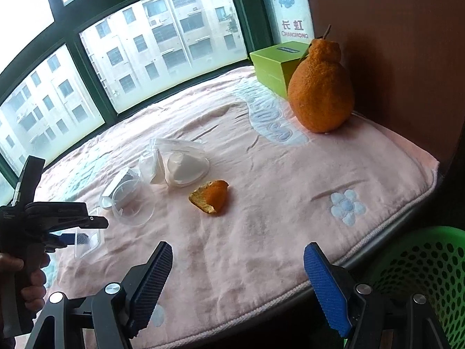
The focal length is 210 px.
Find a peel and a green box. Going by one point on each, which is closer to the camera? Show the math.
Peel: at (211, 197), depth ≈ 25.3 cm
Green box: at (276, 65), depth ≈ 37.6 cm
Comparison: 25.3 < 37.6
Closer to the camera: peel
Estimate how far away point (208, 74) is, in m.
0.72
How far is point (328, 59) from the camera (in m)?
0.25
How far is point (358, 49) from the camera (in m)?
0.24
